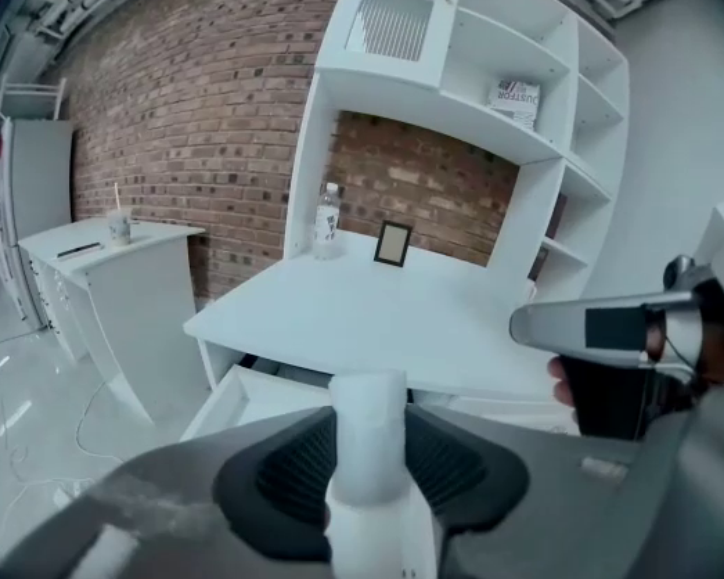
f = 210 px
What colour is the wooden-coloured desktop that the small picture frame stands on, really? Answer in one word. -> White
Less than 800 millimetres between the lens and the bottle at (327, 222)? -> Yep
What depth would a depth sensor at the camera report for the spot at (256, 392) (mm)? Roughly is fine. -> 339 millimetres
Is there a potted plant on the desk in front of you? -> No, there is no potted plant on the desk.
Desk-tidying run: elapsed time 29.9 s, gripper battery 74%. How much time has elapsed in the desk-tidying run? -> The elapsed time is 29.9 s.
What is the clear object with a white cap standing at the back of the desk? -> It is a plastic bottle.
Is the spot at (458, 374) less than 190 millimetres out from the lens? -> Nope
